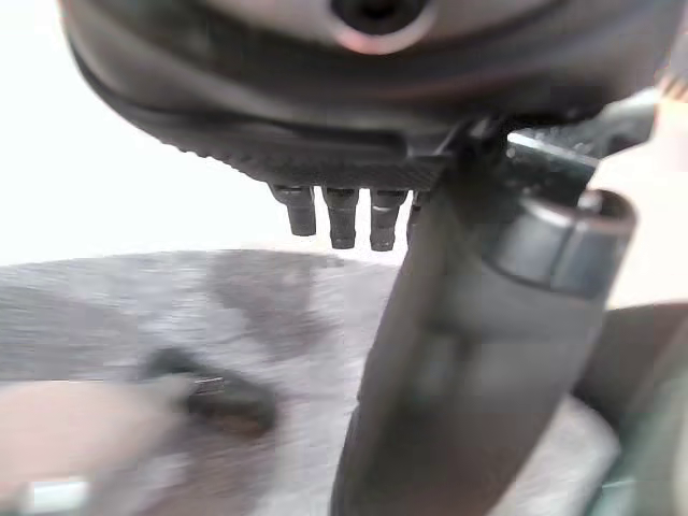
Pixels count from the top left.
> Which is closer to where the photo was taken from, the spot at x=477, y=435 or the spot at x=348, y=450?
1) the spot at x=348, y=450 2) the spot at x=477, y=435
2
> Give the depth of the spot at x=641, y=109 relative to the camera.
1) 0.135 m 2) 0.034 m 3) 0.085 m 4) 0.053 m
4
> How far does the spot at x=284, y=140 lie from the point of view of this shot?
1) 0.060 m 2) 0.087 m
1
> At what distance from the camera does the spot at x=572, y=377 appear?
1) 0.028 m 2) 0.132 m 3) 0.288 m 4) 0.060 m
4
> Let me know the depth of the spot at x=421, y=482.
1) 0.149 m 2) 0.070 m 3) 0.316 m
2
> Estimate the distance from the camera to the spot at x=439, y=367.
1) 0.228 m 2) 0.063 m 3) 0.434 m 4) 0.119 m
2
